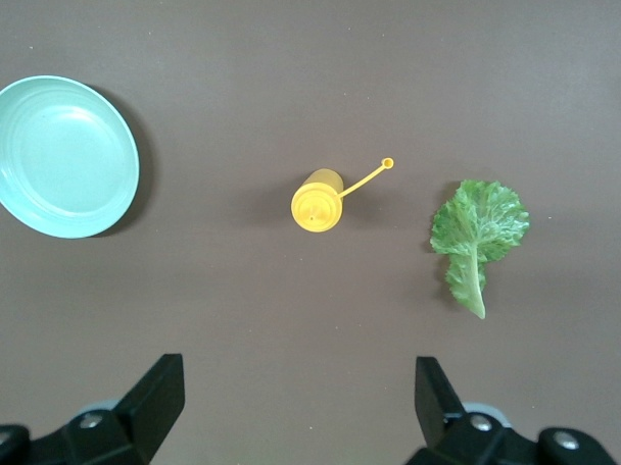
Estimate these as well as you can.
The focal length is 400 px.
What planar nudge makes the fingers point straight at the lettuce leaf in centimeters? Format: JSON Use signs: + is left and down.
=> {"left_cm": -20.3, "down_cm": -2.1}
Could you estimate how far the lettuce leaf is from the camera in centimeters? Format: JSON
=> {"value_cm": 48.8}
